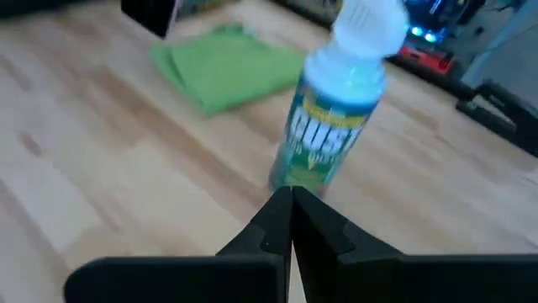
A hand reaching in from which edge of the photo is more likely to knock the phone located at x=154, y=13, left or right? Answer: Left.
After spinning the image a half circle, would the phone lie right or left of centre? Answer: Right.
